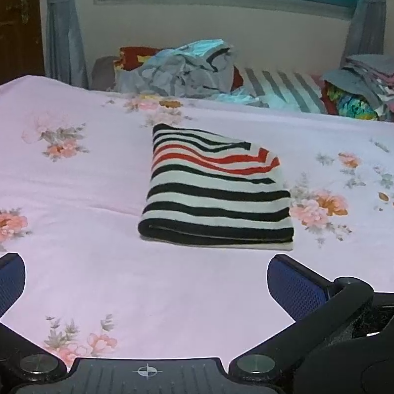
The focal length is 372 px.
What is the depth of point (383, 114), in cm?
124.3
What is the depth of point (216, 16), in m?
1.968
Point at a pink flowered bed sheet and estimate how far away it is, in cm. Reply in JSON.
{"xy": [68, 222], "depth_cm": 51.6}
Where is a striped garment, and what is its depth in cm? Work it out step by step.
Position in the image: (214, 195)
Edges: (149, 181), (290, 202)
Apparent span = sqrt((290 - 149)^2 + (202 - 181)^2) = 143 px
True span: about 22.4 cm
Distance from the camera = focal length * true span / apparent span = 372 * 22.4 / 143 = 58.3 cm
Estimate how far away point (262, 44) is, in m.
2.014
